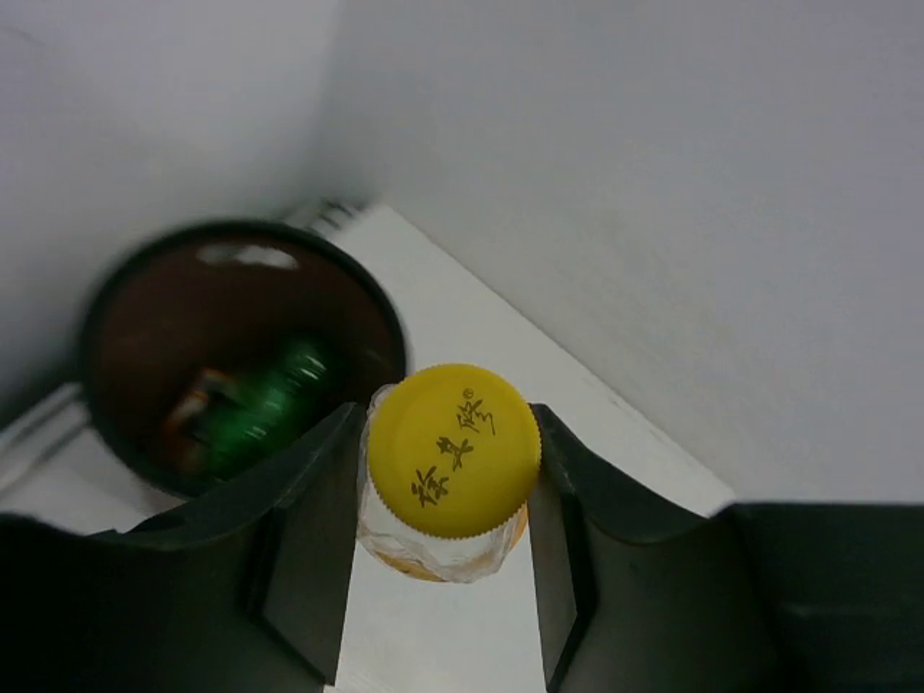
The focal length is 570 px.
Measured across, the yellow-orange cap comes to 3.3 centimeters.
